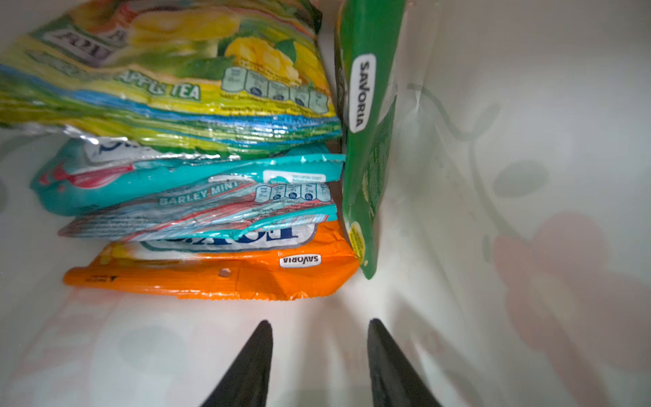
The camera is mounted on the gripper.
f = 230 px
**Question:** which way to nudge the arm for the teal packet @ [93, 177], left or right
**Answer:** left

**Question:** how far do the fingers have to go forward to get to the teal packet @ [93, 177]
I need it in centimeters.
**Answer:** 4.0 centimeters

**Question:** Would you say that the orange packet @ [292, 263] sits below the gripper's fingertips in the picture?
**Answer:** no

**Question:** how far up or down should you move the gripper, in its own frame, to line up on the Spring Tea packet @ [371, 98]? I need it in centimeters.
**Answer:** up 8.1 centimeters

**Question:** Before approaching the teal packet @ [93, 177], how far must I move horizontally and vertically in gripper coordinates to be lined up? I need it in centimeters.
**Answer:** left 10.6 centimeters, up 4.9 centimeters

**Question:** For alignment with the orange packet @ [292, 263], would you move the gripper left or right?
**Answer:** left

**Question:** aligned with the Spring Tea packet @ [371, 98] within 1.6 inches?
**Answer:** no

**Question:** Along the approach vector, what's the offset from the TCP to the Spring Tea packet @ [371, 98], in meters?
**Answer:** 0.032 meters

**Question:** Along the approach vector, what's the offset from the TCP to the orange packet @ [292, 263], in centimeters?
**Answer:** 4.7 centimeters

